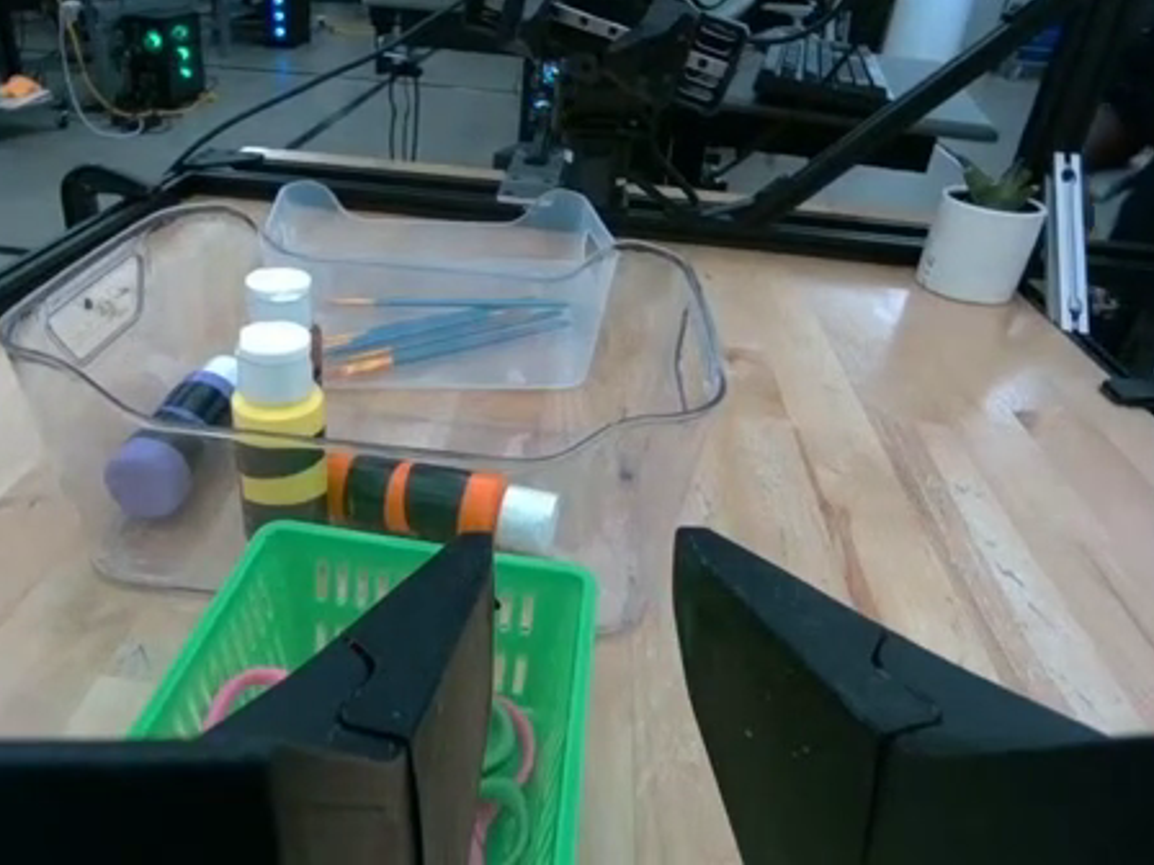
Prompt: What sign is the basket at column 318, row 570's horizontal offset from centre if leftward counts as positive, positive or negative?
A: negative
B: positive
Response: B: positive

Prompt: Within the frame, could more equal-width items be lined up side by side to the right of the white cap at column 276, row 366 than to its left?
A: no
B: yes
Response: B: yes

